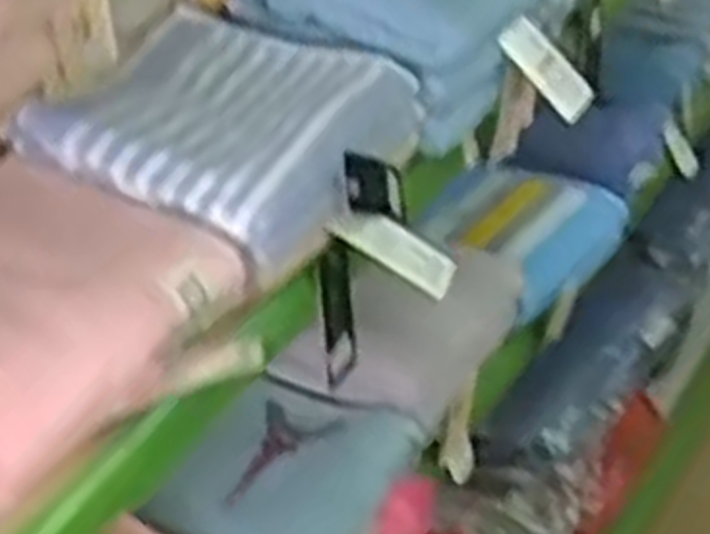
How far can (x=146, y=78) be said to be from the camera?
846 mm

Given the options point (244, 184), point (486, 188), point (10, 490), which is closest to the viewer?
point (10, 490)

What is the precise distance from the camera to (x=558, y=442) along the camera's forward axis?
1649 millimetres

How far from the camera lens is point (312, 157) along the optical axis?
0.775 meters

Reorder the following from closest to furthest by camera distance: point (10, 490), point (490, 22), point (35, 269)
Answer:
point (10, 490), point (35, 269), point (490, 22)

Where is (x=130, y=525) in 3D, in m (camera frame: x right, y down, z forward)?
(-0.158, 0.183, 0.976)

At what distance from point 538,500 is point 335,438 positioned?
1.901 ft

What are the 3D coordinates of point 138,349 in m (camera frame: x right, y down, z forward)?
(-0.102, 0.039, 0.654)

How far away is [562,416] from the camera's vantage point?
1674 mm

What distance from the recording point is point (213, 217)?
2.414 ft

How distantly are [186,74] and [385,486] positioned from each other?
40.5 cm

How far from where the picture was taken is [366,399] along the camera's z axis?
1137 millimetres

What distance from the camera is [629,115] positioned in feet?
5.245

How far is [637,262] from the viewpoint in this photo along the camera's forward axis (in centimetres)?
197.6

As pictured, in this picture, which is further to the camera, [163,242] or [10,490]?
[163,242]

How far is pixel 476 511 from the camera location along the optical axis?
1.527 metres

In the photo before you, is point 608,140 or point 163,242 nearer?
point 163,242

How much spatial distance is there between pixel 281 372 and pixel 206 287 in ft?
1.464

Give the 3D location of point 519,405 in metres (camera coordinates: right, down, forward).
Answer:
(0.184, 0.157, 1.625)

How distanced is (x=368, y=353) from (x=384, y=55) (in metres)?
0.322

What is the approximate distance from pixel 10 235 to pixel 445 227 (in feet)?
2.501

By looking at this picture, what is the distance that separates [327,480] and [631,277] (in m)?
0.946

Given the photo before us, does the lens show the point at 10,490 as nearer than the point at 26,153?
Yes
